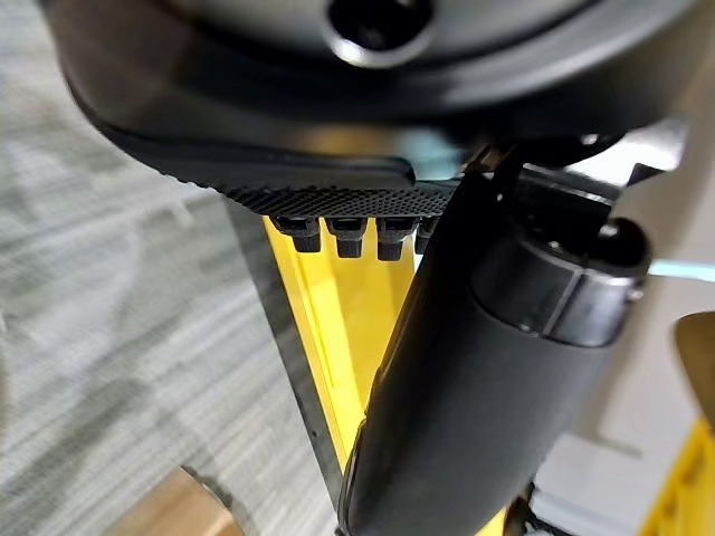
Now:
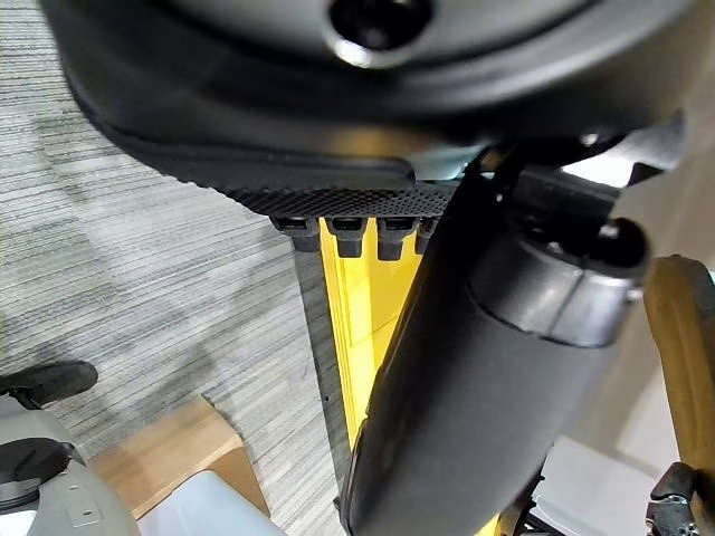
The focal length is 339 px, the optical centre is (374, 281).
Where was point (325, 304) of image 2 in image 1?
[299, 341]
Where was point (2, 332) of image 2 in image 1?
out of view
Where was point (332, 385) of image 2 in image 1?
[317, 420]
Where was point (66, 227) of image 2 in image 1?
[1, 327]
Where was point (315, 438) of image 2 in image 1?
[308, 475]
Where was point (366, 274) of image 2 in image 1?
[341, 313]
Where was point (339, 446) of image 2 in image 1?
[332, 476]
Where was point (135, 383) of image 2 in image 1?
[106, 472]
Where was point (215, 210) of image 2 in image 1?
[169, 272]
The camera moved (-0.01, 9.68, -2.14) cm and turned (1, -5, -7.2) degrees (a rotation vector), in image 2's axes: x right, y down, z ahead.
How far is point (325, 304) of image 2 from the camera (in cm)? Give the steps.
In image 1: (299, 341)
Lens distortion: small
With the camera's turn undone = (299, 341) rotated by (-1, 5, 7.2) degrees = (322, 338)
Disparity in y = 338 − 304 = 34 px
Pixels from centre = 338 − 281 = 57 px
Depth = (focal length × move down − pixels from centre × move ahead) / disparity = (339 × 9.68 − 57 × (-2.14)) / 34 = (3281.52 − (-121.98)) / 34 = 3403.5 / 34 = 100.1 cm
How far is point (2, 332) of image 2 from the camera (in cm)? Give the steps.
In image 1: out of view, so can't triangulate
Estimated depth ≈ 51.4 cm
